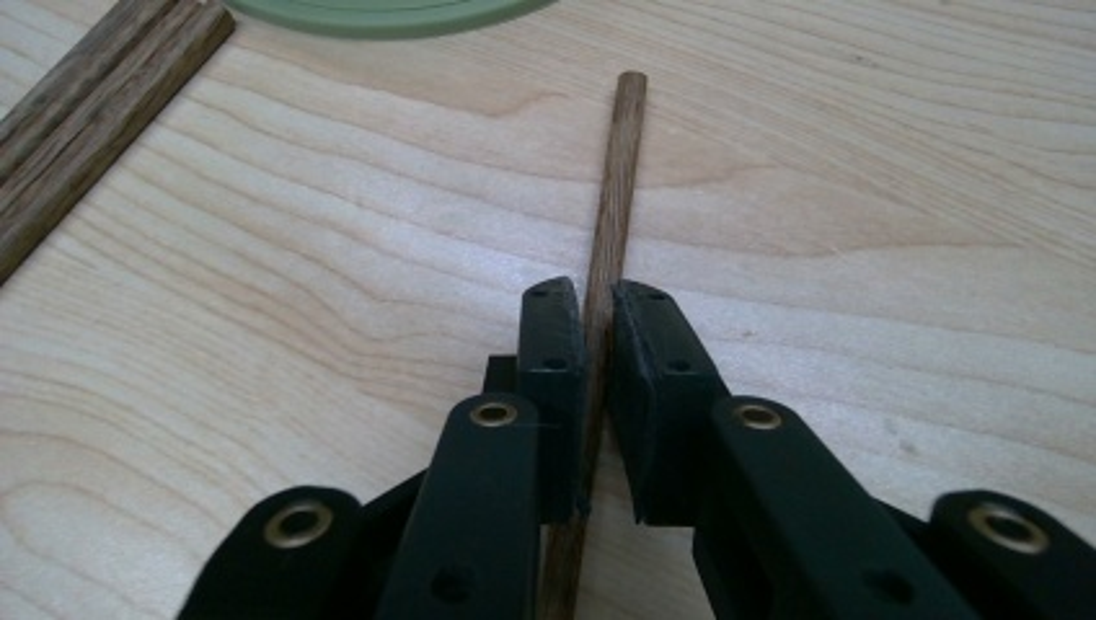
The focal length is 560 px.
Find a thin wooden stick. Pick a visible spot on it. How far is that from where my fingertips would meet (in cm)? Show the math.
Where the fingertips would meet: pixel (591, 342), depth: about 11.2 cm
Thin wooden stick: pixel (55, 176), depth: about 12.4 cm
Ahead = object depth - fingertip depth = 12.4 - 11.2 = 1.2 cm
Right of the fingertips: about -11.8 cm
Down from the fingertips: about -3.6 cm
Total distance = sqrt(ahead^2 + right^2 + down^2) = sqrt(1.2^2 + (-11.8)^2 + (-3.6)^2) = 12.4 cm
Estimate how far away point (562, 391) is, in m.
0.075
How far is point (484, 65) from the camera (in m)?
0.143
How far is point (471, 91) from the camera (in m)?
0.140
